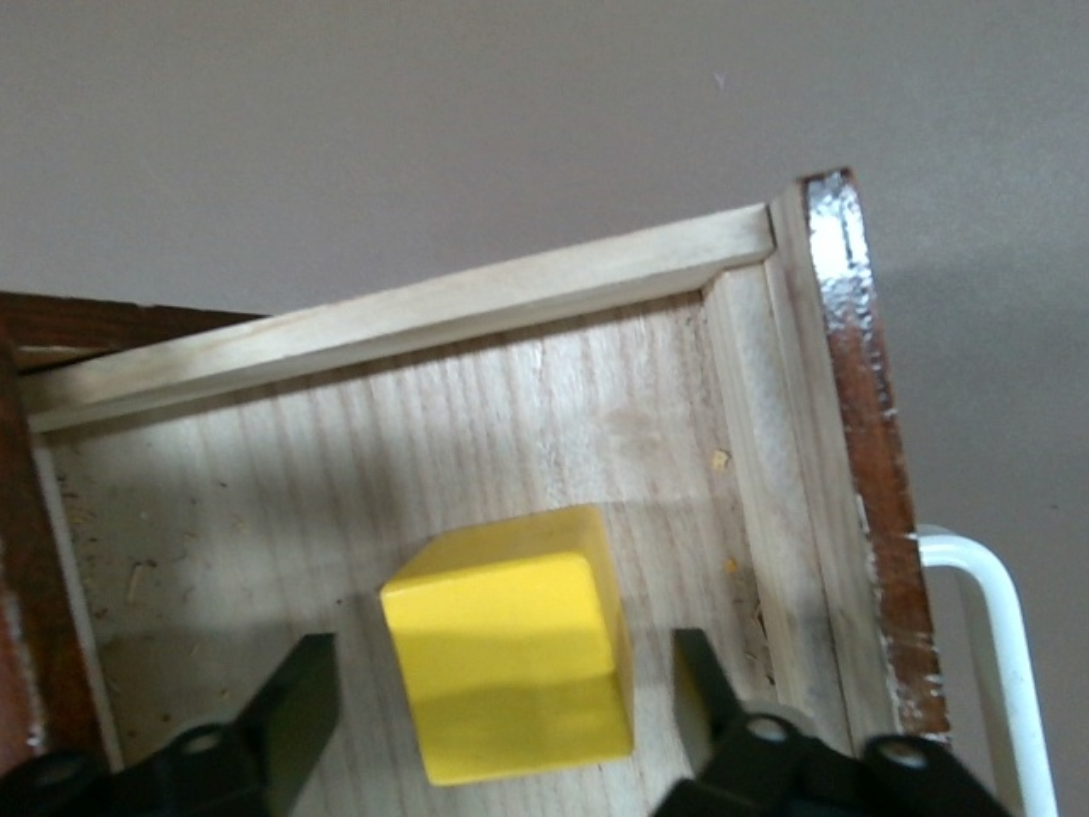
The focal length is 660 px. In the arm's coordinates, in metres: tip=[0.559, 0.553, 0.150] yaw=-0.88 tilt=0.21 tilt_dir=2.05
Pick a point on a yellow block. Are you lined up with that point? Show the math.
Yellow block: pixel (511, 640)
Going straight down, the gripper lands at: (505, 650)
Offset right in the picture ~ 0.007 m
Offset up in the picture ~ 0.012 m
Picture right, in the arm's axes = (cos(yaw), sin(yaw)) = (cos(-0.88), sin(-0.88)) = (0.637, -0.771)
Picture up, in the arm's axes = (-sin(yaw), cos(yaw)) = (0.771, 0.637)
Move = offset right * picture right + offset up * picture up = 0.007 * (0.637, -0.771) + 0.012 * (0.771, 0.637) = (0.014, 0.002) m
New position = tip + move = (0.559, 0.553) + (0.014, 0.002) = (0.573, 0.555) m
Distance to move = sqrt(0.014**2 + 0.002**2) = 0.014 m
Lined up (within 0.02 m)? 0.014 < 0.02, so yes
